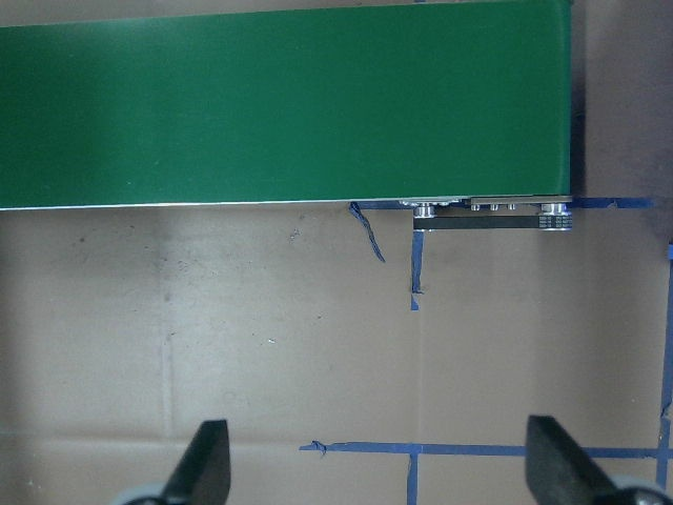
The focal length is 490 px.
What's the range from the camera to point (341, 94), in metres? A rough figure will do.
0.39m
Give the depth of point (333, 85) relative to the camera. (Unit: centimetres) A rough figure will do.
39cm
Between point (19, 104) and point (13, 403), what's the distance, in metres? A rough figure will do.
0.30m
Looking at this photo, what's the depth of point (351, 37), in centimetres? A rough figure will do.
39cm
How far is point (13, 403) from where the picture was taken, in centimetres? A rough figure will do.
50cm
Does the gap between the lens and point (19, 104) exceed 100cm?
No
